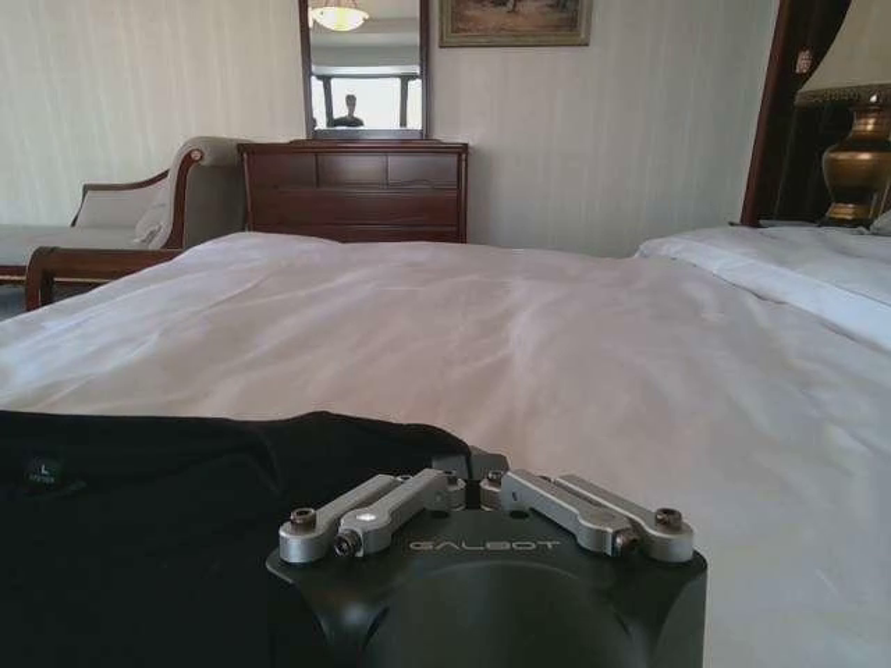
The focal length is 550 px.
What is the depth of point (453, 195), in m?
2.667
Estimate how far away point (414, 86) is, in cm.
292.7
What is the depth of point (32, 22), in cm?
298.1
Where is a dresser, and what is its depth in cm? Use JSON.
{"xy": [341, 191], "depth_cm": 268.7}
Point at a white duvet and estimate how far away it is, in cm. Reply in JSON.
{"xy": [713, 400], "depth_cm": 46.3}
